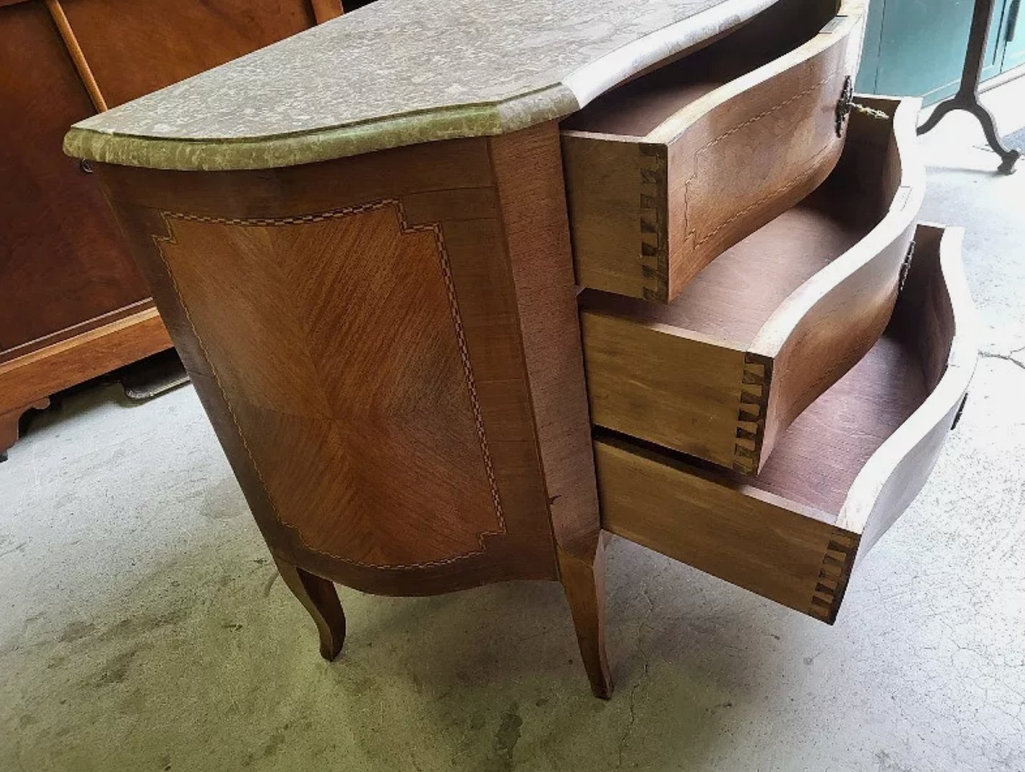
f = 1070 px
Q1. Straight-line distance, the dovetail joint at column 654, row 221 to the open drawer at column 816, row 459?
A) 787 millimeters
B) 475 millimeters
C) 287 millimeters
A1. B

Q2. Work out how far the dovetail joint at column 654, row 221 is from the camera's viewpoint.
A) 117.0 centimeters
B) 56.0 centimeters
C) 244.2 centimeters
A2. A

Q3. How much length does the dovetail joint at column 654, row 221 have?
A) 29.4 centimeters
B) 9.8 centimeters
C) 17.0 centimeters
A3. C

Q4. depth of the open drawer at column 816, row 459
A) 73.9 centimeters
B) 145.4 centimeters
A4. B

